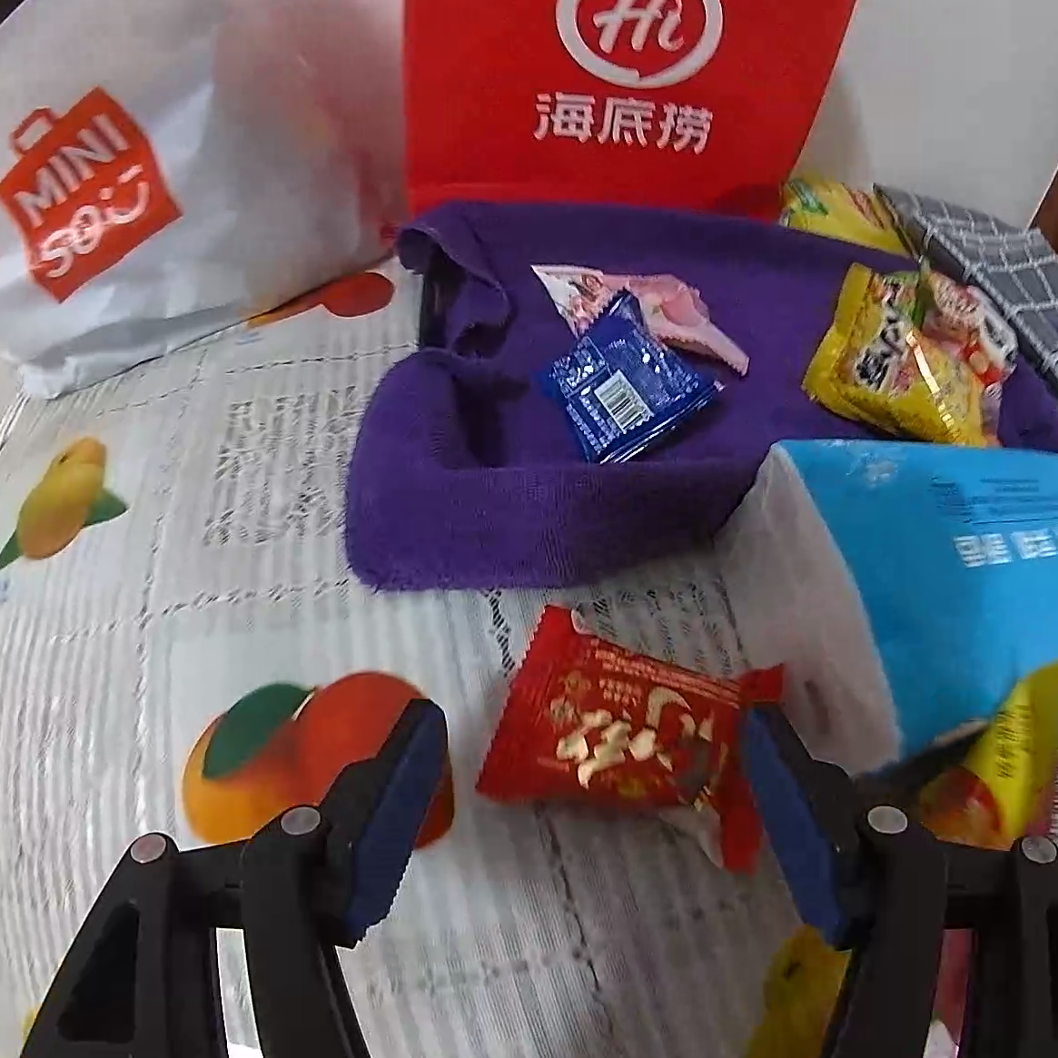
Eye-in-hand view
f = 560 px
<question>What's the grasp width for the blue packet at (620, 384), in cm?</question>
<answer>4.4 centimeters</answer>
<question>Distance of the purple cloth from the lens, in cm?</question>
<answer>14.4 centimeters</answer>
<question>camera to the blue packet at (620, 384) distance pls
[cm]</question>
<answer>18.8 centimeters</answer>
